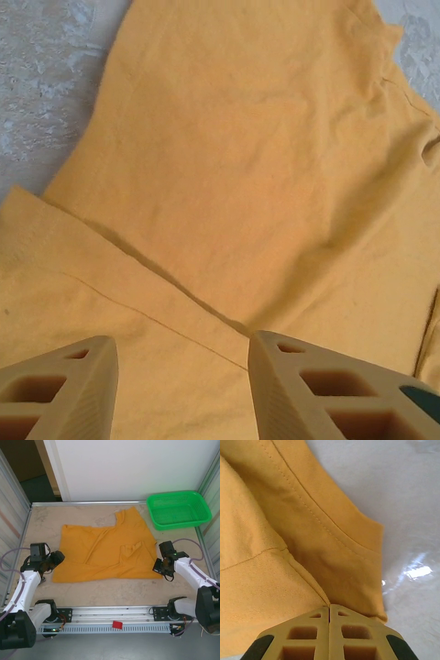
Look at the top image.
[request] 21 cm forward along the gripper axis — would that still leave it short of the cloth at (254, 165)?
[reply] no
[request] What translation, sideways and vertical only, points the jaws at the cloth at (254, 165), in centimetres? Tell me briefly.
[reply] About 4.8 cm right and 0.0 cm up.
